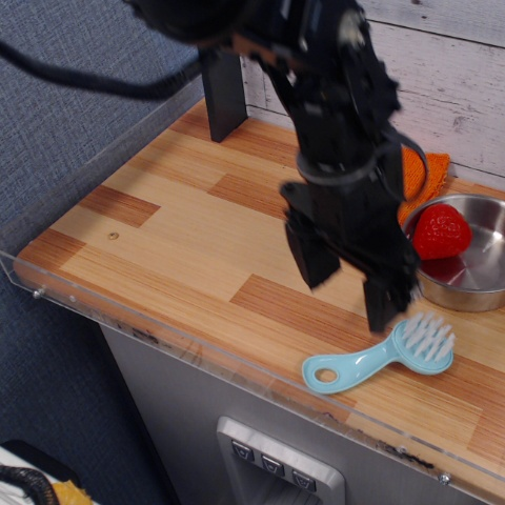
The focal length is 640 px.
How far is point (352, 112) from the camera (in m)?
0.289
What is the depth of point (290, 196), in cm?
36.8
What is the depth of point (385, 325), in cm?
36.1
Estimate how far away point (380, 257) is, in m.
0.327
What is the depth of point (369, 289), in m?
0.343
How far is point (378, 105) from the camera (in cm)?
29.3
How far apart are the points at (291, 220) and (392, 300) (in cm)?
7.8
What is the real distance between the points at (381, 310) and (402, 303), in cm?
3.0
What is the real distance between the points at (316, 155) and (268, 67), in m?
0.047
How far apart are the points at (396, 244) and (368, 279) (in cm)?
2.5
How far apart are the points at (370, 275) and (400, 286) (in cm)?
1.7
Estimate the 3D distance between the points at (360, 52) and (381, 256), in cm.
10.6
